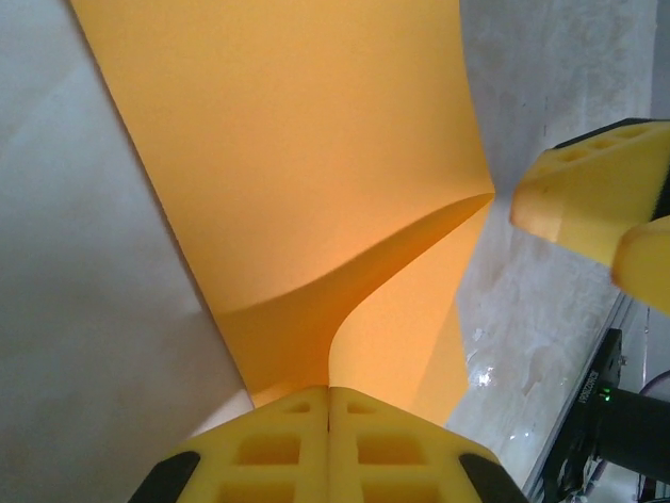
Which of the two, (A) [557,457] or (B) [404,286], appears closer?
(B) [404,286]

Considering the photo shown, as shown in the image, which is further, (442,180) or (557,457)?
(557,457)

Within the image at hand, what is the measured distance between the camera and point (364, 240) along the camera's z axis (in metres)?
0.13

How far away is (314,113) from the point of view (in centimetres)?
10.9

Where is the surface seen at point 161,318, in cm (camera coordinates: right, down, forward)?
(-3.6, 1.4, 8.5)

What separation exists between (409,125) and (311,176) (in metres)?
0.05

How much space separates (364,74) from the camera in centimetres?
12.1

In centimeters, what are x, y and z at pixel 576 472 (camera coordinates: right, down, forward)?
(19.8, 18.1, 34.2)

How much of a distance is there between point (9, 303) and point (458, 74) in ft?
0.51

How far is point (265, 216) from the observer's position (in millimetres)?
101

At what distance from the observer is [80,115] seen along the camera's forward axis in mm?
71

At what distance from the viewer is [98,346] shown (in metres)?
0.08

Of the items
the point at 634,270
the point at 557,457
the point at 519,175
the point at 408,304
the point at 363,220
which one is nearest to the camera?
the point at 634,270

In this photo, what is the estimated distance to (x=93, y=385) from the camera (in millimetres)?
77

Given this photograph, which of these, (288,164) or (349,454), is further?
(288,164)

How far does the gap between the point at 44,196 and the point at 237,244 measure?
39mm

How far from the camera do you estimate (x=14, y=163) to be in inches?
2.55

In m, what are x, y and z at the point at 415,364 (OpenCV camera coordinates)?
(0.031, 0.043, 0.158)

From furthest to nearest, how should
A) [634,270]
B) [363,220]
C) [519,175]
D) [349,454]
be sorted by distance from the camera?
[519,175] > [363,220] > [634,270] > [349,454]

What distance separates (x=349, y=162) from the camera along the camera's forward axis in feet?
0.39

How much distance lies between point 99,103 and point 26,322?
3.9 cm

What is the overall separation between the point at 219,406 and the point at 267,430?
0.03 m

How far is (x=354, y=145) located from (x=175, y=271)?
6.2 centimetres
